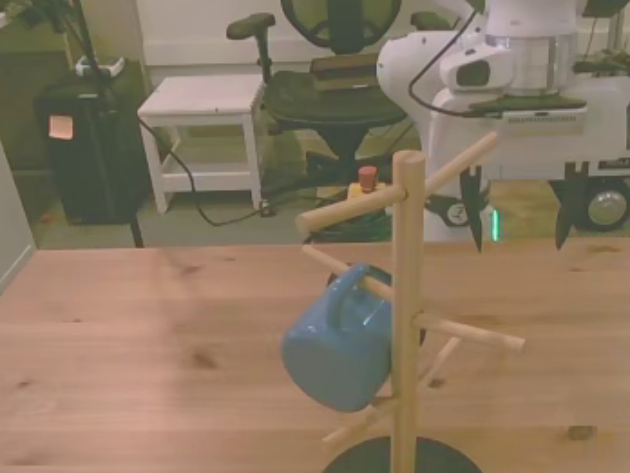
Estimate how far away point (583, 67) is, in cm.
69.1
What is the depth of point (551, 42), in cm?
64.6
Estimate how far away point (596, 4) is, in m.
0.72
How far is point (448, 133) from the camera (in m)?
0.71
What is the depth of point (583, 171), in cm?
73.1
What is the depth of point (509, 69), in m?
0.66
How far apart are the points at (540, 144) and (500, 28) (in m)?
0.12
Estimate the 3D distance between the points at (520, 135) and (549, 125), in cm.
2.9
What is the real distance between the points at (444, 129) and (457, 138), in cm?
1.6
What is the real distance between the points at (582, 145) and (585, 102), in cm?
4.3
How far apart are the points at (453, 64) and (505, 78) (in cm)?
5.6
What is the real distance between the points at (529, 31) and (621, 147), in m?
0.16
